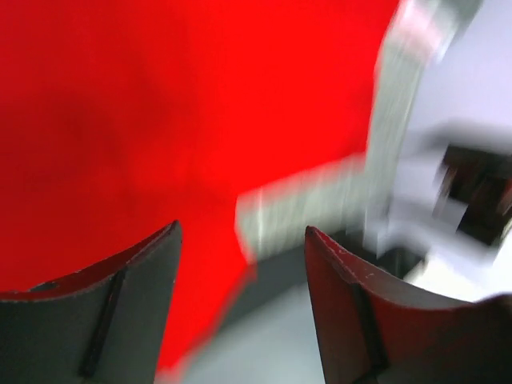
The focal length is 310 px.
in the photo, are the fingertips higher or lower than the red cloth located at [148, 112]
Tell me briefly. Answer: In the photo, the fingertips appear lower than the red cloth located at [148, 112].
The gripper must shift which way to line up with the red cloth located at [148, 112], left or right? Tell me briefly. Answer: That's left.
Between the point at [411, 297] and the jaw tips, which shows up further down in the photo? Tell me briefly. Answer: The point at [411, 297] is further down in the photo.
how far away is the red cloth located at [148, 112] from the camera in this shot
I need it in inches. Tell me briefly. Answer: The depth is 9.4 inches.
